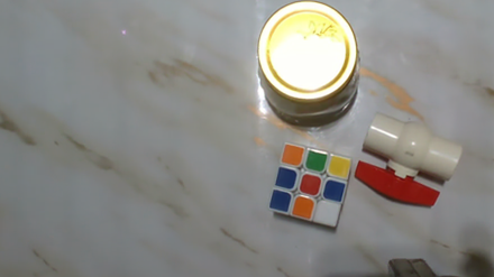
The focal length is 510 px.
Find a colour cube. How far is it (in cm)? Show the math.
Location: (312, 173)
Edge pixels: (302, 218), (319, 149)
Size in pixels = √((319 - 302)² + (218 - 149)²) = 71 px
True size ≈ 5.5 cm
Depth = focal length × true size / size in pixels = 510 × 5.5 / 71 = 39.5 cm
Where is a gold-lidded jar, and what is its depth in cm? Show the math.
Location: (308, 53)
Edge pixels: (258, 63), (357, 63)
Size in pixels = 357 - 258 = 99 px
True size ≈ 7.0 cm
Depth = focal length × true size / size in pixels = 510 × 7.0 / 99 = 36.1 cm
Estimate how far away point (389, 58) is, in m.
0.446
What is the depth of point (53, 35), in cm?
44.7
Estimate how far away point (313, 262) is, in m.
0.440
